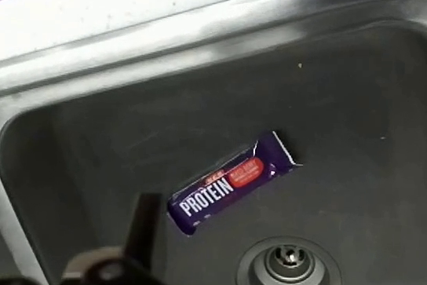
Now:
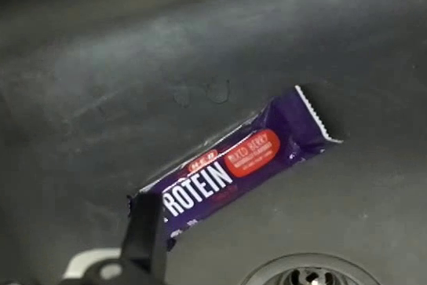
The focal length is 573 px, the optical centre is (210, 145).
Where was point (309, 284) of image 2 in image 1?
[288, 257]
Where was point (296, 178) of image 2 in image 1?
[275, 187]
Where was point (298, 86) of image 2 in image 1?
[274, 131]
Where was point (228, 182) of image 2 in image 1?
[230, 190]
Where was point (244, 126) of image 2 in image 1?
[241, 155]
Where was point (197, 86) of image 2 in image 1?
[210, 129]
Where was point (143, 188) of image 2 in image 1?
[174, 193]
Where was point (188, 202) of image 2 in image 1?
[205, 203]
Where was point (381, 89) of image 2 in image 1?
[327, 132]
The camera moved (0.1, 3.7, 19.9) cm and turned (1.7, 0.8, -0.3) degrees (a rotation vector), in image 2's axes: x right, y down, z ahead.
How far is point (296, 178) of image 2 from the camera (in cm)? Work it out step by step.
In image 1: (275, 187)
Lens distortion: small
Without the rotation = (275, 187) rotated by (-1.7, -0.8, 0.3) degrees = (267, 204)
Shift in x = 267 - 296 = -29 px
Pixels from centre = 267 - 210 = 57 px
Depth = (focal length * move right - pixels from centre * move ahead) / shift = (573 * 0.1 - 57 * 19.9) / (-29) = (57.3 - 1134.3) / (-29) = -1077 / (-29) = 37.1 cm
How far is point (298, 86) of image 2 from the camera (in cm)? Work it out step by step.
In image 1: (274, 131)
Lens distortion: small
Without the rotation = (274, 131) rotated by (-1.7, -0.8, 0.3) degrees = (266, 148)
Shift in y = 148 - 86 = 62 px
Pixels from centre = 148 - 145 = 3 px
Depth = (focal length * move down - pixels from centre * move ahead) / shift = (573 * 3.7 - 3 * 19.9) / 62 = (2120.1 - 59.7) / 62 = 2060.4 / 62 = 33.2 cm
